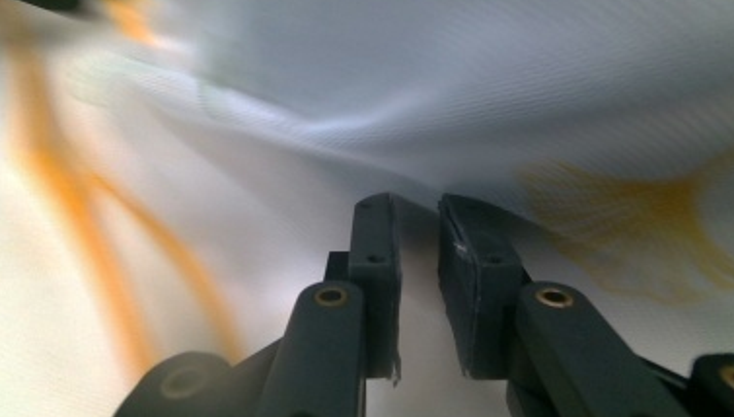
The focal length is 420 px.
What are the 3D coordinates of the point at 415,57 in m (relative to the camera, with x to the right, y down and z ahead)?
(0.016, -0.051, 0.141)

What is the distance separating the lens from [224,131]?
0.494 feet

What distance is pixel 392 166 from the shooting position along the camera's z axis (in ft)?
0.453

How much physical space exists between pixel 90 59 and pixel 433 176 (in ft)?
0.472

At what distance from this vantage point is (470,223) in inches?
3.53

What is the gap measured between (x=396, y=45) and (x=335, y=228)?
0.218 ft

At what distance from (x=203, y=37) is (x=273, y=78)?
0.117 feet

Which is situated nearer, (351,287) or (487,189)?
(351,287)

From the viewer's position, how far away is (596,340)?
0.190 ft

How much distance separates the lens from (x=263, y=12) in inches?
6.24

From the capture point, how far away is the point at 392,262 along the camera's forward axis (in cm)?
7.7

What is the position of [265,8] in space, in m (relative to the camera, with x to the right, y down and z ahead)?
(-0.038, -0.075, 0.159)

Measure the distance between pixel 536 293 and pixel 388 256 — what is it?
2.6 cm

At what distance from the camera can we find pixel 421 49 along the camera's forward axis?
142 mm

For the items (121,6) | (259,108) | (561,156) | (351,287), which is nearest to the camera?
(351,287)

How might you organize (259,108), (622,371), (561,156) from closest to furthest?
(622,371) → (561,156) → (259,108)

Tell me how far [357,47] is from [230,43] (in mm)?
48

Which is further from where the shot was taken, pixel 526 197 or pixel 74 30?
pixel 74 30

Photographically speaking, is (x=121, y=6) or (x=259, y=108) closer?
(x=259, y=108)

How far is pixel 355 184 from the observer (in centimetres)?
14.4

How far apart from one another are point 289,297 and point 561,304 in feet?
0.337

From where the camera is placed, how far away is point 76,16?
0.578ft

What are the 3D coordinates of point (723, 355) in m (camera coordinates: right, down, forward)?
(0.049, 0.020, 0.056)
